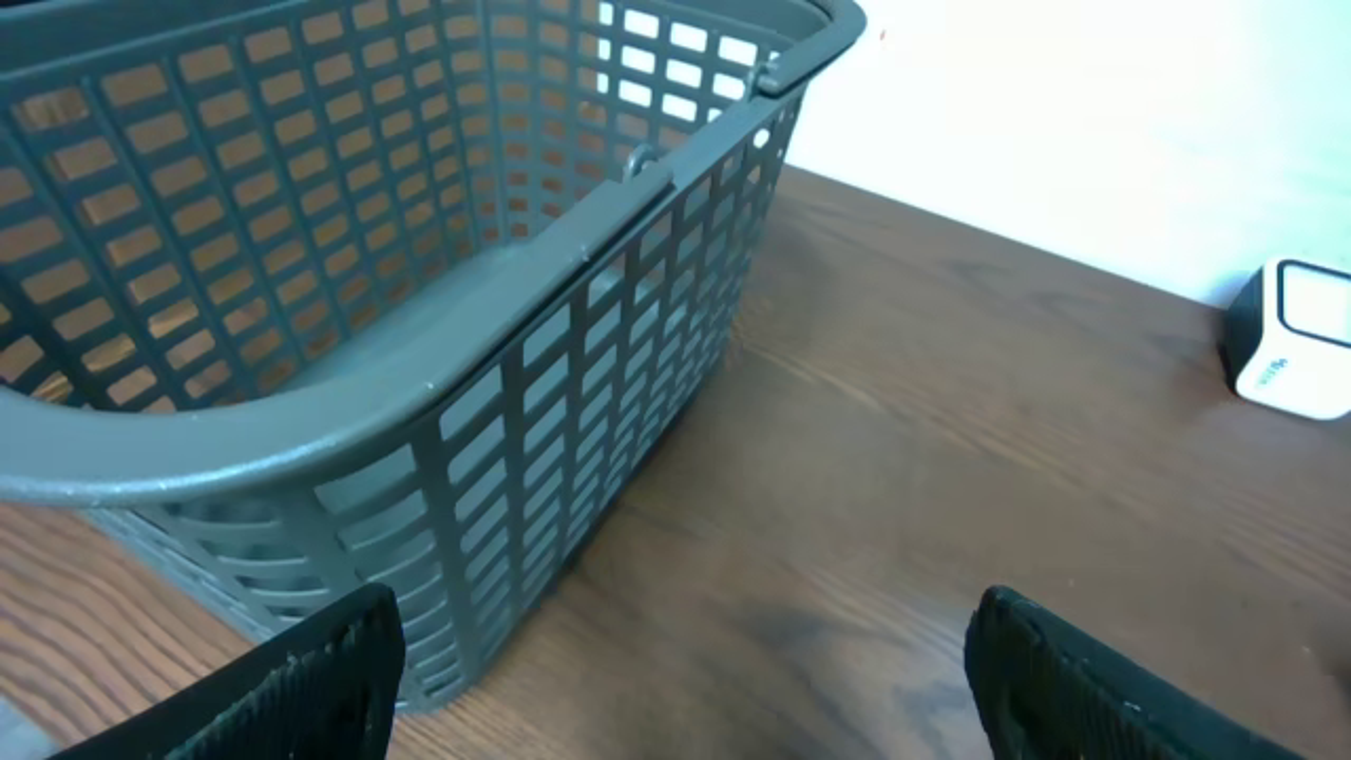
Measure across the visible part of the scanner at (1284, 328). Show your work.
Real span ~ 13.6 cm
Endpoints: (1284, 258), (1284, 410)
Apparent span = 410 - 258 = 152 px
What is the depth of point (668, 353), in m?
0.369
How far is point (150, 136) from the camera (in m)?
0.332
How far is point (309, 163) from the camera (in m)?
0.412
